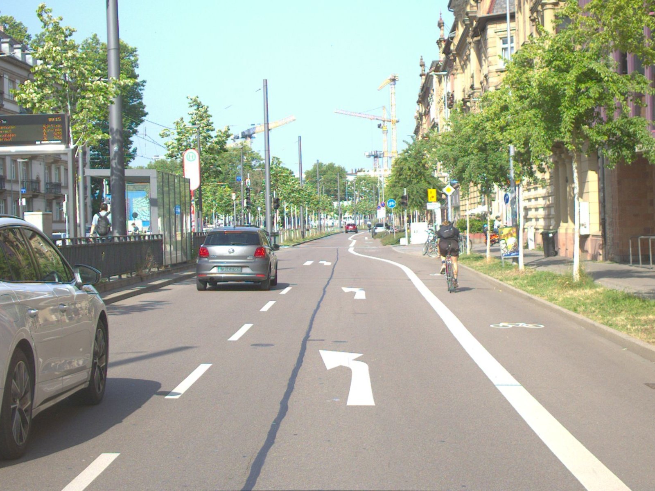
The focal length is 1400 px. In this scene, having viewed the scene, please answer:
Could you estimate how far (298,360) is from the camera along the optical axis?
15.8 metres

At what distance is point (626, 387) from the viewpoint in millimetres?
13483

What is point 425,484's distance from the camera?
27.4ft

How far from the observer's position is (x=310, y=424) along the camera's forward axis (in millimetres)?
10884

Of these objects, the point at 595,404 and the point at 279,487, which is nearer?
the point at 279,487

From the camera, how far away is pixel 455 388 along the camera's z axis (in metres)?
13.3

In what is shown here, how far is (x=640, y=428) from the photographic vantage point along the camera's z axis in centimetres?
1068

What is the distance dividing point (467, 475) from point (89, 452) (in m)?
2.61

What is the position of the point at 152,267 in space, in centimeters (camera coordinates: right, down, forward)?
(-415, 53, 3337)

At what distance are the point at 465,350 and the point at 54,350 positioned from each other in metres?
8.28

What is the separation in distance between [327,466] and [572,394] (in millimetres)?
4352

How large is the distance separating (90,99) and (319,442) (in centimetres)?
2198

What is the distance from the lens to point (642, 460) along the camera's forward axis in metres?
9.32

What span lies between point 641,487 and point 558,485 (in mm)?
482

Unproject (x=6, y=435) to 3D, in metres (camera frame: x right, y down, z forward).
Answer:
(-1.94, 1.14, 8.47)

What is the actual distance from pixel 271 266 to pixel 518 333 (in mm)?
11715

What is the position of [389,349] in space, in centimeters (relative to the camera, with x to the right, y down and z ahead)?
(77, 127, 1727)

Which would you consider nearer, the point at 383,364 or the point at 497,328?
the point at 383,364

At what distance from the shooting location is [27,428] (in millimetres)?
9157

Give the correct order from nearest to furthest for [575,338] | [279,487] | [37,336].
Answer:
[279,487], [37,336], [575,338]

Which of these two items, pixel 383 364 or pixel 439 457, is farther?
pixel 383 364

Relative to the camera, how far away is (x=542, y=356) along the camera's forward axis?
1635 centimetres

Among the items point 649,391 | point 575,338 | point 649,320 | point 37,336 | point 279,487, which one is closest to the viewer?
point 279,487
